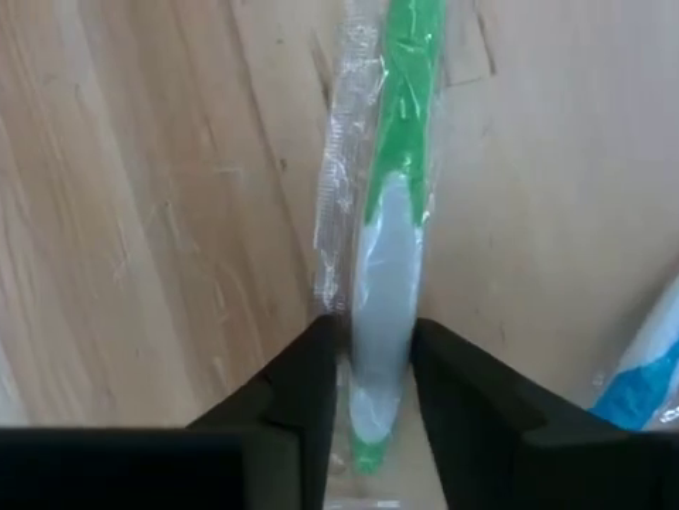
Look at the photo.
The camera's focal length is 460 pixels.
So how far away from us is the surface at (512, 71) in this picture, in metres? 0.085 metres
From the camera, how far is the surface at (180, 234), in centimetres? 9.1 centimetres
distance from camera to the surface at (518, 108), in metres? 0.086 metres
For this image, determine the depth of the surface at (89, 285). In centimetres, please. 9.3 centimetres
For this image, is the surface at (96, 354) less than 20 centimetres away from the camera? yes
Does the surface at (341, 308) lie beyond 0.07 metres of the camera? yes
